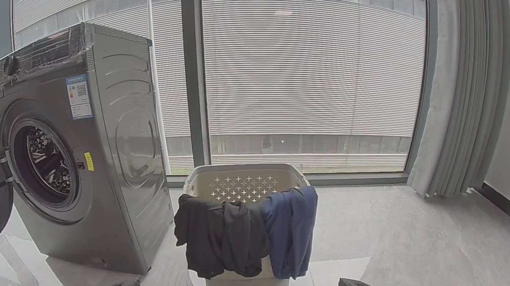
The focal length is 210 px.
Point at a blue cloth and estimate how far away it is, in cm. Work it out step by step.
Location: (289, 211)
Endpoints: (267, 234), (312, 231)
Size in the image = √((312 − 267)² + (234 − 231)²) = 45 px
Actual size ≈ 12.2 cm
Depth = focal length × actual size ÷ size in the image = 210 × 12.2 ÷ 45 = 56.9 cm
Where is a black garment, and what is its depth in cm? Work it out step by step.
Location: (223, 237)
Endpoints: (175, 233), (269, 246)
Size in the image = √((269 − 175)² + (246 − 233)²) = 95 px
Actual size ≈ 26.9 cm
Depth = focal length × actual size ÷ size in the image = 210 × 26.9 ÷ 95 = 59.5 cm
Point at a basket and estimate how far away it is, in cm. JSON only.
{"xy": [226, 182], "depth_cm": 81.4}
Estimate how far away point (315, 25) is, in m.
1.000
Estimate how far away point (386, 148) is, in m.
1.300
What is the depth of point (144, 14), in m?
0.985
